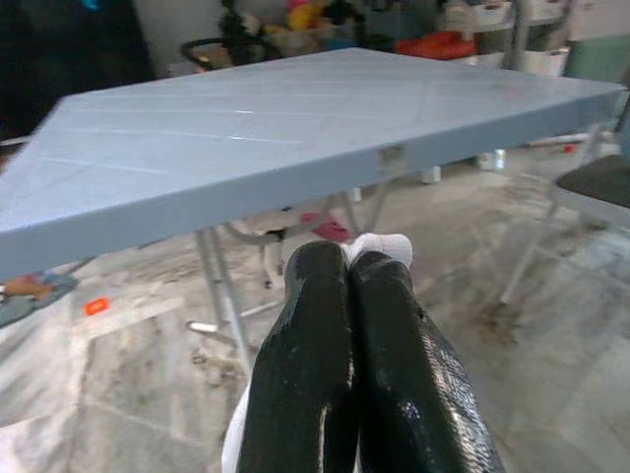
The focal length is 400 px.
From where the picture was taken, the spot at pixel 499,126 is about 47.2 cm away.
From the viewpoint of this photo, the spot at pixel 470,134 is 45.3 cm away.
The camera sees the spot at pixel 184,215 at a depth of 35.5 cm.
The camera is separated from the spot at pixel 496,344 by 108.7 cm.
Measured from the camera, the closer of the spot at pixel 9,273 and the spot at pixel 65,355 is the spot at pixel 9,273.
